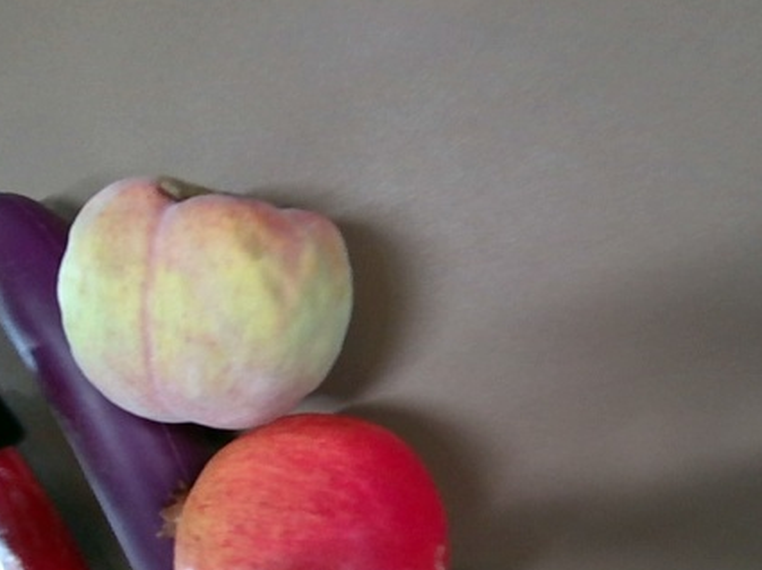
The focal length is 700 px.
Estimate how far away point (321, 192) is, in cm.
22.7
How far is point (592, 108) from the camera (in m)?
0.204
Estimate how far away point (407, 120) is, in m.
0.217
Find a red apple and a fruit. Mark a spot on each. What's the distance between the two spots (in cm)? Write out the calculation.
Red apple: at (312, 547), depth ≈ 17.5 cm
Fruit: at (205, 300), depth ≈ 17.0 cm
Difference in the image plane ≈ 6.7 cm
Depth difference = 17.5 − 17.0 = 0.5 cm
Distance = √(difference in the image plane² + depth difference²) = √(6.7² + 0.5²) = 6.7 cm
